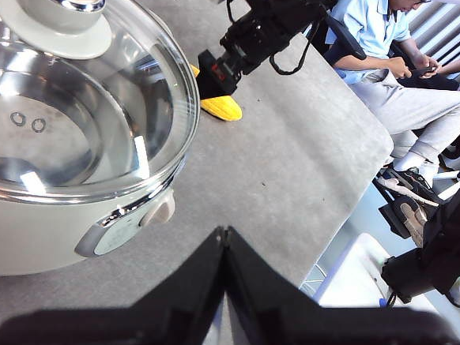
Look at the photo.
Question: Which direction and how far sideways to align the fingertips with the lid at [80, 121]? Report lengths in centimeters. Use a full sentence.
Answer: The side offset from the fingertips to the lid at [80, 121] works out to 14.7 cm to the left.

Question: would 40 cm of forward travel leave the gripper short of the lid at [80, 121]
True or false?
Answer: False.

